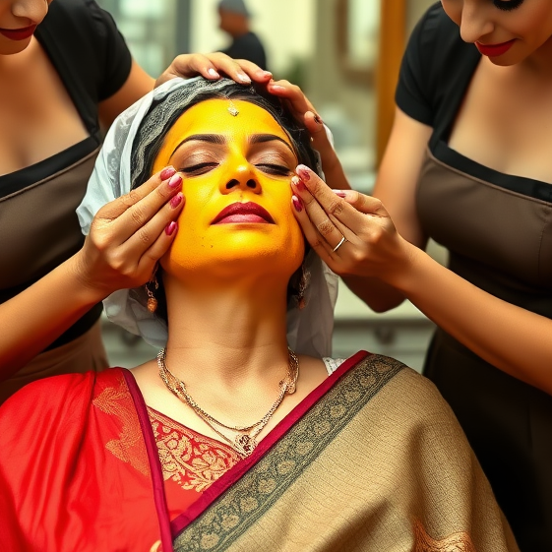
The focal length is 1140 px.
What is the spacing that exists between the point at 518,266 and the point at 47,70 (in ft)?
2.52

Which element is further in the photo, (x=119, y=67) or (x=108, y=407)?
(x=119, y=67)

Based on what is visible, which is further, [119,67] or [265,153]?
[119,67]

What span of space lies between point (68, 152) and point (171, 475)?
0.54 metres

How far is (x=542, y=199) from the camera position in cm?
157

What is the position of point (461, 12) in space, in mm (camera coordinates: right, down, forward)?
(244, -345, 1467)

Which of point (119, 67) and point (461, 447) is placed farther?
point (119, 67)

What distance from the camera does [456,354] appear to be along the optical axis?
178cm

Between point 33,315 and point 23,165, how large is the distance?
267 mm

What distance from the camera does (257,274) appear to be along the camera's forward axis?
1.51 metres

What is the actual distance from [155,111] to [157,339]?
339mm

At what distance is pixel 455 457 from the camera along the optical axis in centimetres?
149

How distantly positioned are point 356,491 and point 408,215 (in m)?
0.57

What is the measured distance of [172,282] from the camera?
1.59 metres

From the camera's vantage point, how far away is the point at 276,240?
4.93ft

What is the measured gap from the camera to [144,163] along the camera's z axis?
1.62 meters

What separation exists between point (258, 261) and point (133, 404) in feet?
0.81

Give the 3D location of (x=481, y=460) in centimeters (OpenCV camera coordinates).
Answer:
(31, 28, 173)

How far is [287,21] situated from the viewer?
3252 mm

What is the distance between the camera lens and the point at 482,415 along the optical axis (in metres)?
1.72

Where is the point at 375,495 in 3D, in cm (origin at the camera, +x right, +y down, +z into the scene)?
(12, 26, 139)
